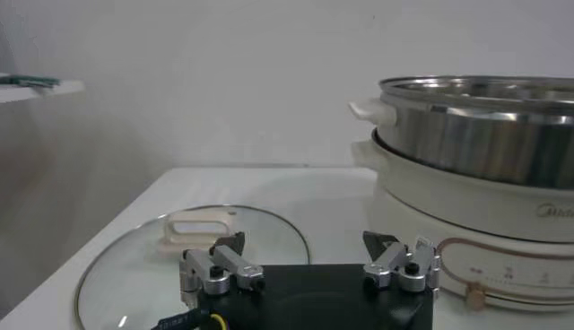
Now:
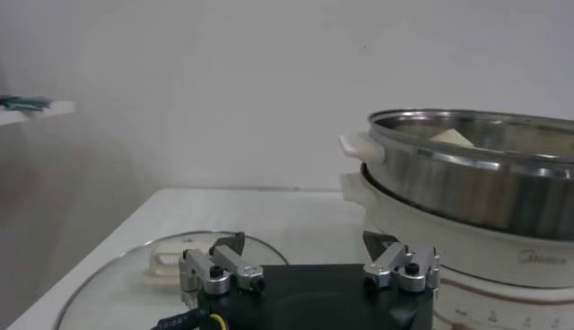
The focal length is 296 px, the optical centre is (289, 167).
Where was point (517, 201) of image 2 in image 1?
[535, 152]
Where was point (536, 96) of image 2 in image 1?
[553, 63]
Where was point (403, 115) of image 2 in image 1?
[414, 82]
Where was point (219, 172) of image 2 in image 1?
[228, 150]
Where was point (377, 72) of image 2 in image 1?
[386, 43]
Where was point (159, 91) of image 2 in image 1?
[166, 70]
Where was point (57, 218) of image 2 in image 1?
[72, 200]
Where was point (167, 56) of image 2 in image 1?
[172, 33]
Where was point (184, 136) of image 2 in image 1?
[192, 115]
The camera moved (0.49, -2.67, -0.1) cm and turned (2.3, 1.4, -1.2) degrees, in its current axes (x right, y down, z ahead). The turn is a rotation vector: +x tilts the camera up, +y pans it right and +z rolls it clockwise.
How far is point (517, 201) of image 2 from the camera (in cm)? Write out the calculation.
In image 1: (535, 152)
Lens distortion: small
Corrected for the turn = (535, 152) rotated by (-2.3, -1.4, 1.2) degrees = (523, 169)
Disparity in y = 169 - 201 = -32 px
Pixels from centre = 169 - 167 = 2 px
Depth = (focal length × move down - pixels from centre × move ahead) / disparity = (296 × (-2.67) - 2 × (-0.1)) / (-32) = (-790.32 - (-0.2)) / (-32) = -790.12 / (-32) = 24.7 cm
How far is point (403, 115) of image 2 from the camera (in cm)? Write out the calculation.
In image 1: (414, 82)
Lens distortion: small
Corrected for the turn = (414, 82) rotated by (-2.3, -1.4, 1.2) degrees = (406, 98)
Disparity in y = 98 - 115 = -17 px
Pixels from centre = 98 - 167 = -69 px
Depth = (focal length × move down - pixels from centre × move ahead) / disparity = (296 × (-2.67) - (-69) × (-0.1)) / (-17) = (-790.32 - 6.9) / (-17) = -797.22 / (-17) = 46.9 cm
